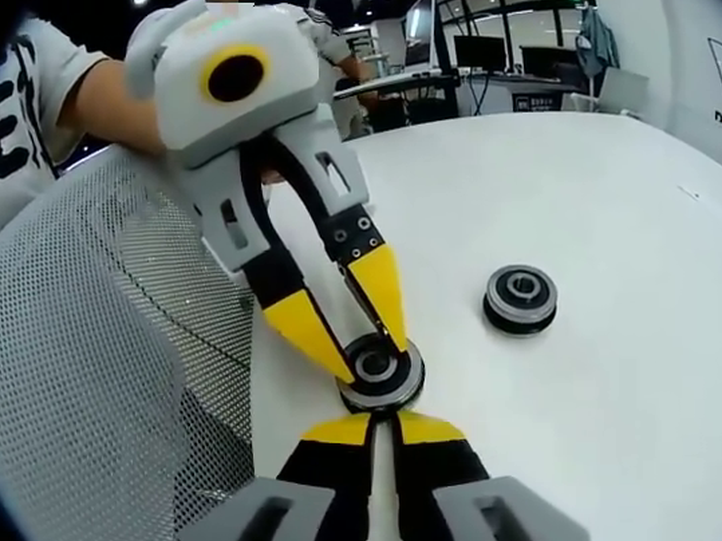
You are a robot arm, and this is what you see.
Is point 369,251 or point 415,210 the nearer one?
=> Point 369,251.
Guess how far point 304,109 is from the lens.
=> 10.8 cm.
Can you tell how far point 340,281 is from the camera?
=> 20.5 cm.
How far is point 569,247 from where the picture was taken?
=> 17.4 cm.
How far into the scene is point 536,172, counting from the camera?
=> 28.0 cm.
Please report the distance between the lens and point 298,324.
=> 11.2 cm.
